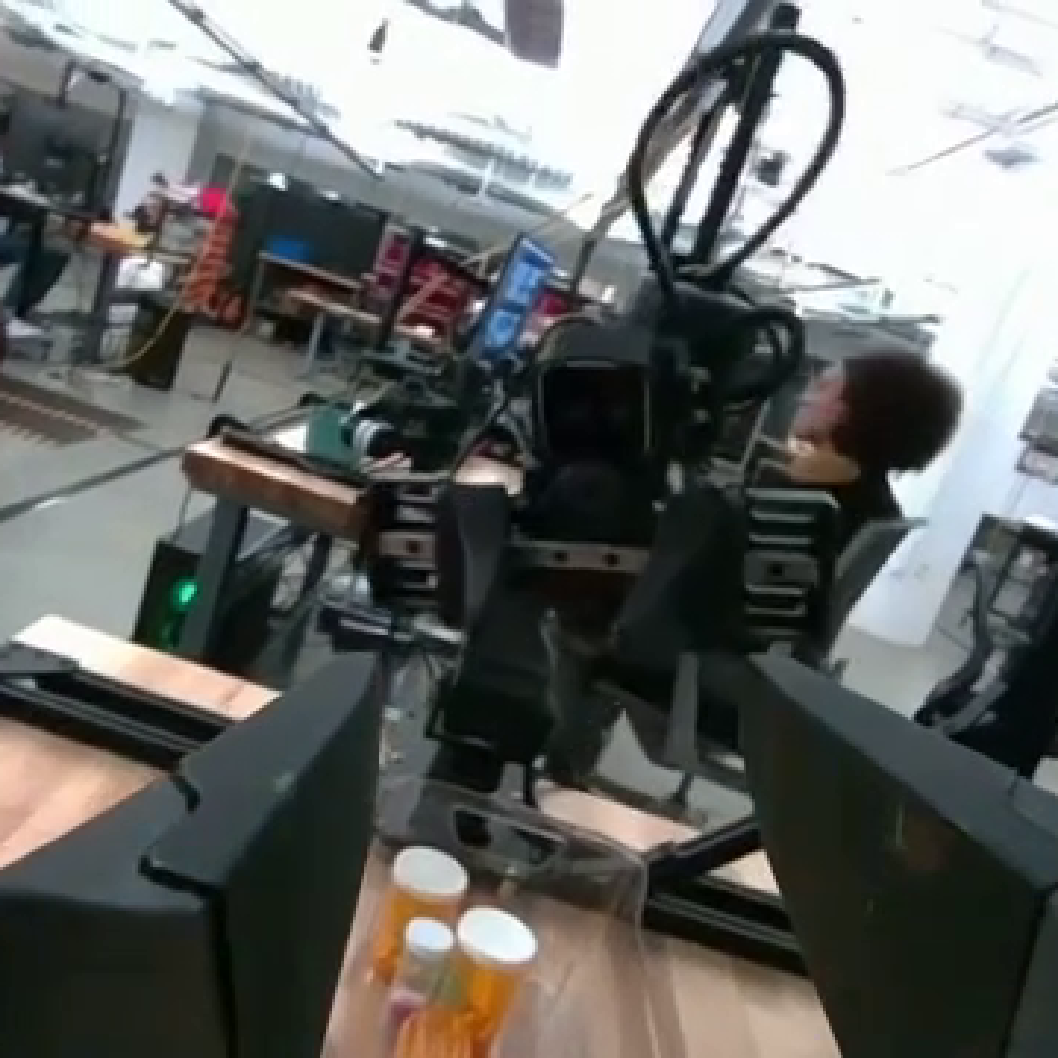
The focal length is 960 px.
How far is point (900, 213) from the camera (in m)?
5.087
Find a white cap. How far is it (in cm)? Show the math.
Location: (495, 936)
Edge pixels: (460, 927), (537, 949)
Apparent size = √((537 - 460)² + (949 - 927)²) = 80 px
Real size ≈ 4.5 cm
Distance = focal length × real size / apparent size = 960 × 4.5 / 80 = 54.0 cm
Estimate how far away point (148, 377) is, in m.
5.645
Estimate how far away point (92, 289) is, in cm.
548.8
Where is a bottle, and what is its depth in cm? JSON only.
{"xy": [430, 941], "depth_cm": 52.4}
